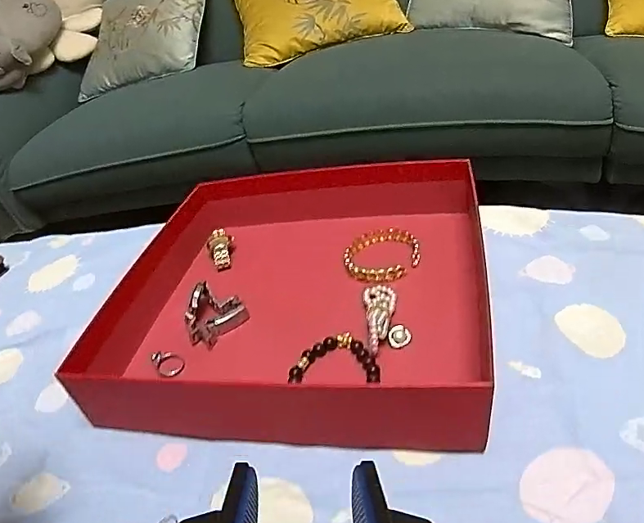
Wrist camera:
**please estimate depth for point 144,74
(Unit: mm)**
Maybe 1296 millimeters.

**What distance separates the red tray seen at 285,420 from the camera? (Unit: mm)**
About 238 millimeters.

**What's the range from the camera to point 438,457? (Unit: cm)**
Point 438,457 sits about 23.0 centimeters away.

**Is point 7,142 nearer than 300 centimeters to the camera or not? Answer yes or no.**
Yes

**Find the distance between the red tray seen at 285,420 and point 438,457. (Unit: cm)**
They're about 7.9 centimeters apart.

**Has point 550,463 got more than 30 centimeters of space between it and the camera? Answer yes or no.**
No

